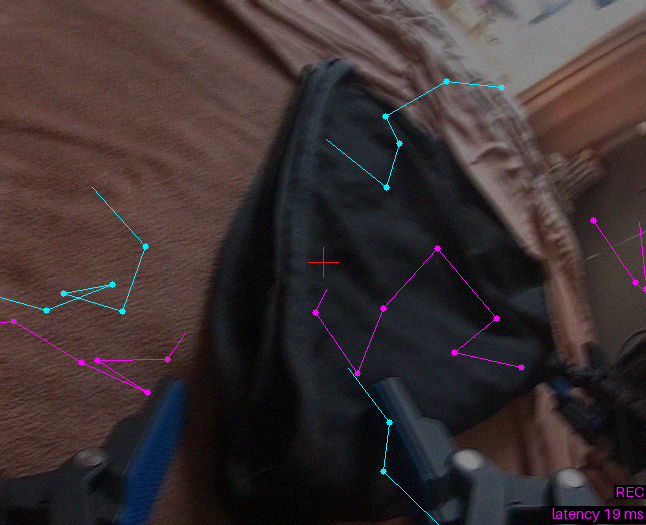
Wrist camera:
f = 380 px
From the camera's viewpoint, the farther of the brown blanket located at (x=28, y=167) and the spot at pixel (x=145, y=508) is the brown blanket located at (x=28, y=167).
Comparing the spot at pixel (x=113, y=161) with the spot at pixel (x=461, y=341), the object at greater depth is the spot at pixel (x=461, y=341).
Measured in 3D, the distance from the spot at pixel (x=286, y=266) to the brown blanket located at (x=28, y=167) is 0.105 m.
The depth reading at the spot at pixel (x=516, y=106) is 1.087 m.
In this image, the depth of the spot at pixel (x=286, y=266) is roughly 0.139 m.
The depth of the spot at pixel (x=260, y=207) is 0.164 m.
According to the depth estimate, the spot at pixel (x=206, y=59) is 0.197 m from the camera.
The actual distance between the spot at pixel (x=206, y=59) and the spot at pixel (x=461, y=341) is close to 0.229 m.
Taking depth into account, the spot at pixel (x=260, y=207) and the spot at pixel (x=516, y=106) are 1.264 m apart.
